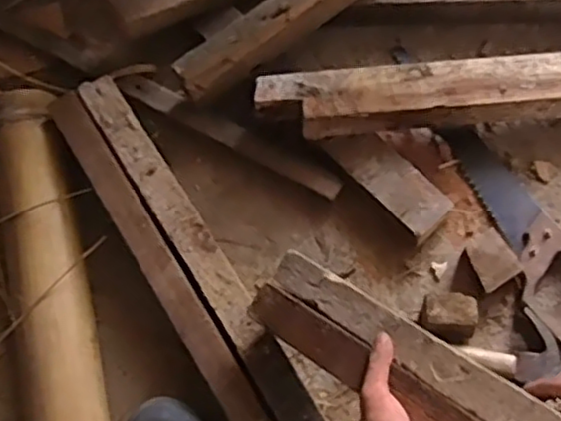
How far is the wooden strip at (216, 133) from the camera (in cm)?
83.4
